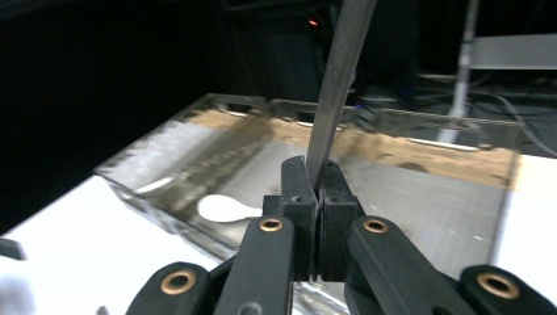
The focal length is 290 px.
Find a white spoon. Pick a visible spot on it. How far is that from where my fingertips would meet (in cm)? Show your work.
Where the fingertips would meet: pixel (300, 174), depth ≈ 11.2 cm
White spoon: pixel (220, 208), depth ≈ 39.3 cm
Ahead = object depth - fingertip depth = 39.3 - 11.2 = 28.1 cm
Right of the fingertips ≈ -8.9 cm
Down from the fingertips ≈ 6.3 cm
Total distance = √(ahead² + right² + down²) = √(28.1² + (-8.9)² + 6.3²) = 30.1 cm
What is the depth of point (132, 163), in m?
0.48
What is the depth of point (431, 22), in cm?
159.1
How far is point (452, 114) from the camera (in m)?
1.49
